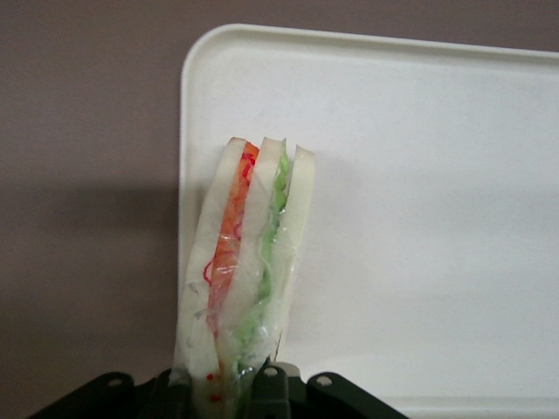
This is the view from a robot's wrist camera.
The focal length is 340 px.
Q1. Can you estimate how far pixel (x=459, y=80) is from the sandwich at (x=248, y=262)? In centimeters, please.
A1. approx. 18.8 centimeters

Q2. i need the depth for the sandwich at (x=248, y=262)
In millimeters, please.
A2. approx. 146 millimeters

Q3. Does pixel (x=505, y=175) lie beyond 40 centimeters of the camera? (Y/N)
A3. N

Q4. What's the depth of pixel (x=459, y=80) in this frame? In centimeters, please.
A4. approx. 22.3 centimeters

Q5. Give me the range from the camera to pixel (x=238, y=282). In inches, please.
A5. approx. 5.5 inches

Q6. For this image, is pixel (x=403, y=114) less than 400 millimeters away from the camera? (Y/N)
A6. Y

